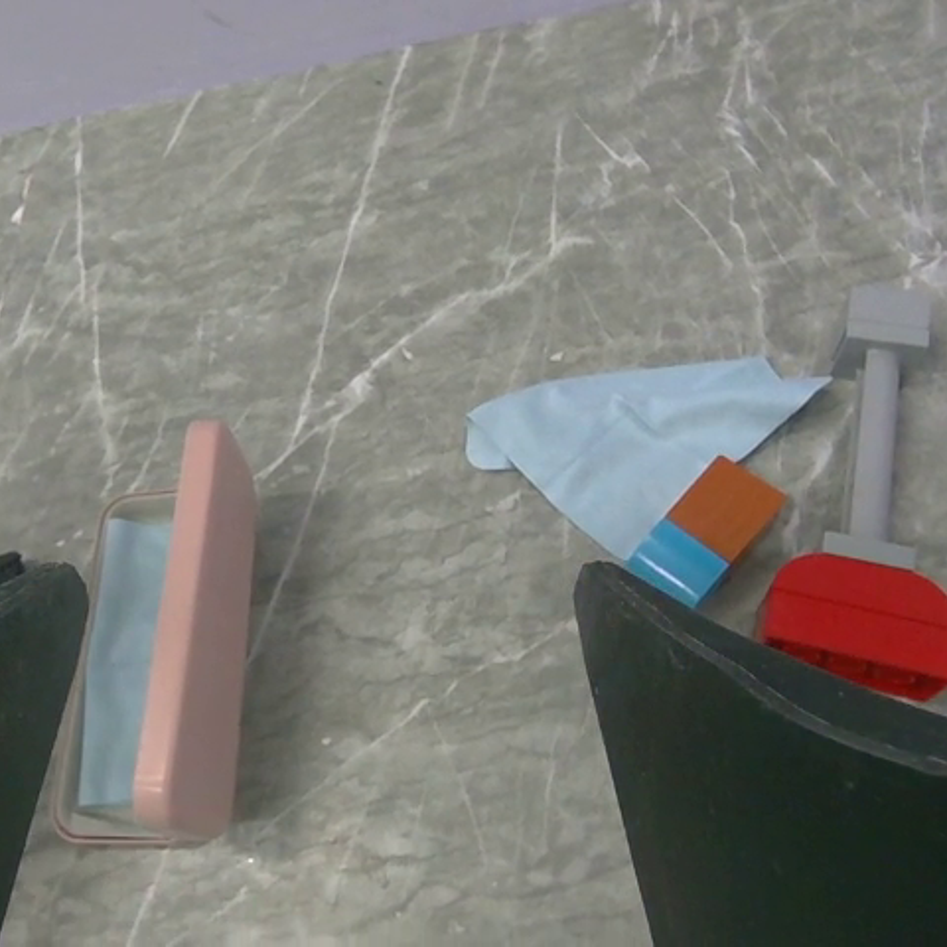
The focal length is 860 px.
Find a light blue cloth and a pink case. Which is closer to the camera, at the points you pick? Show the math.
Light blue cloth: pixel (133, 553), depth ≈ 42.3 cm
Pink case: pixel (196, 679), depth ≈ 31.8 cm
Compare the depths: 31.8 < 42.3
Closer: pink case
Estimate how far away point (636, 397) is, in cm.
40.6
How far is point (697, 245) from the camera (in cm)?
45.1
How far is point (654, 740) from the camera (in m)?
0.111
